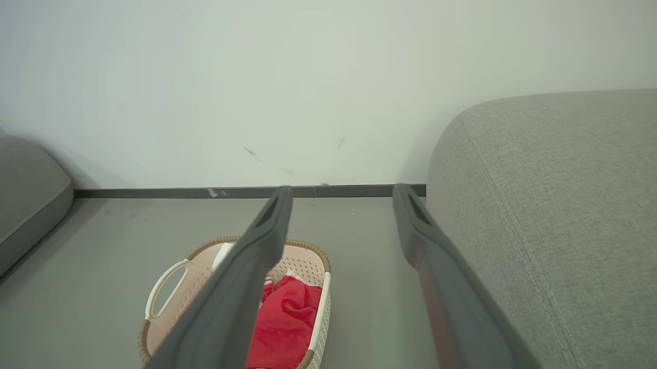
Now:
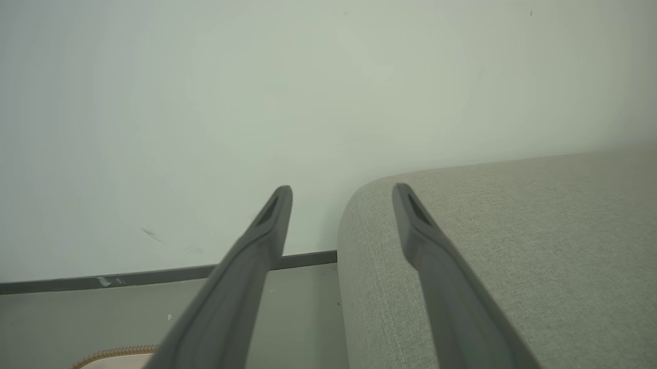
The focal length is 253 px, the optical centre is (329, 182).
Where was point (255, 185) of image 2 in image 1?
[349, 109]
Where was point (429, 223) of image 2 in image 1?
on the gripper
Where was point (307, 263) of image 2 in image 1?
[388, 195]
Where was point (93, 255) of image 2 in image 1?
[205, 170]
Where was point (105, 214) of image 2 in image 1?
[217, 132]
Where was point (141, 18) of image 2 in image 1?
out of view
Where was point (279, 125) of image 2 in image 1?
[383, 41]
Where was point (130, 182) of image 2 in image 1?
[238, 102]
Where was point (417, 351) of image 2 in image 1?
[549, 242]
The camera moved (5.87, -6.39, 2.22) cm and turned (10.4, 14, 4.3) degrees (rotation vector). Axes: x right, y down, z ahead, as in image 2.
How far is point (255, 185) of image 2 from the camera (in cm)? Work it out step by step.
In image 1: (349, 109)
Lens distortion: small
With the camera's turn undone = (349, 109) rotated by (-10.4, -14, -4.3) degrees = (283, 157)
Parallax in x = 283 − 255 = 28 px
Pixels from centre = 283 − 329 = -46 px
Depth = (focal length × move right − pixels from centre × move ahead) ÷ parallax = (253 × 5.87 − (-46) × 2.22) ÷ 28 = (1485.11 − (-102.12)) ÷ 28 = 1587.23 ÷ 28 = 56.7 cm
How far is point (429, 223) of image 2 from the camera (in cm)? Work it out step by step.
In image 1: it moves with the camera, so can't triangulate
Estimated depth ≈ 8.1 cm
